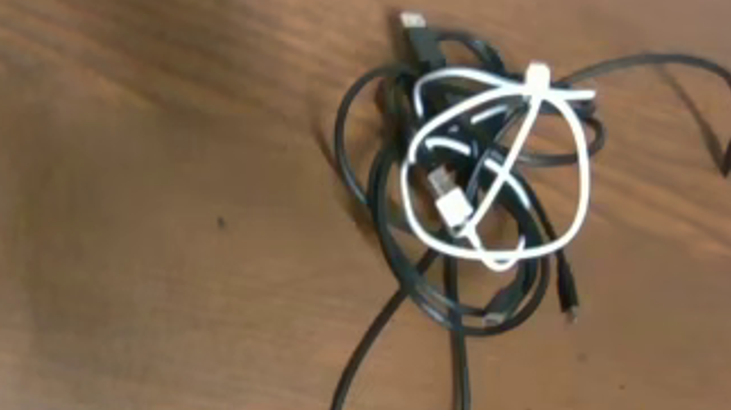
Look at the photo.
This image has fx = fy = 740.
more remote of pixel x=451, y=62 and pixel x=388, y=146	pixel x=451, y=62
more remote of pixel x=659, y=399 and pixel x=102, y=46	pixel x=659, y=399
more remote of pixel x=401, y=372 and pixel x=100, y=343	pixel x=401, y=372
